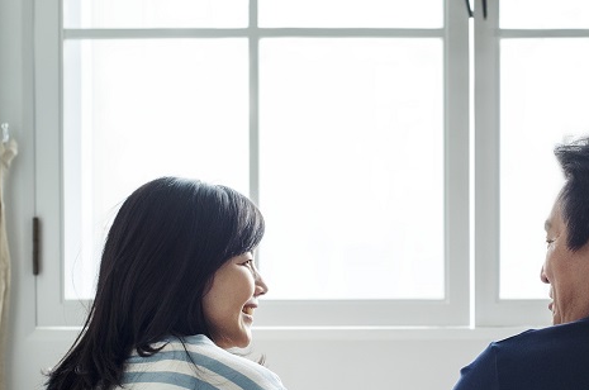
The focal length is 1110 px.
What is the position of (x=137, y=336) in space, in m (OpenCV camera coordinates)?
(-0.22, 0.20, 1.58)

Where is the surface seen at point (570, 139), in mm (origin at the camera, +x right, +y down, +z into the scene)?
(391, -78, 1564)

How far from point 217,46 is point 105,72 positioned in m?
0.28

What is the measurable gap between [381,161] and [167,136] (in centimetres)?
52

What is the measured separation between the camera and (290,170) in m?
2.73

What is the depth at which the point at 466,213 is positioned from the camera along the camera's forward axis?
8.78 ft

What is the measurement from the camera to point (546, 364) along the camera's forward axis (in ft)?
4.28

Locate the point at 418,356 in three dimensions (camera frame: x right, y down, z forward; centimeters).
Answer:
(29, 38, 259)

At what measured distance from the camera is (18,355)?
267 centimetres

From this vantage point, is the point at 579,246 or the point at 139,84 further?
the point at 139,84

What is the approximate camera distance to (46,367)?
2.66 meters

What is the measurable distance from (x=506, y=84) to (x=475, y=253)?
0.42 meters

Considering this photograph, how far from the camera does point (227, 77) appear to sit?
274cm

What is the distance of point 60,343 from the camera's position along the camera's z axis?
265 centimetres

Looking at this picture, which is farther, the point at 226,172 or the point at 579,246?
the point at 226,172

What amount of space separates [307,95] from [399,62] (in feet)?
0.78

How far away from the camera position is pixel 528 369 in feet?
4.29

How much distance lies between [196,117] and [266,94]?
0.58 ft

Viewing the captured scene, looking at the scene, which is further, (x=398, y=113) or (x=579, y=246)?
(x=398, y=113)

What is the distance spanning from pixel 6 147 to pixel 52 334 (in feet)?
1.49

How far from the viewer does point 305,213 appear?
2.72 m
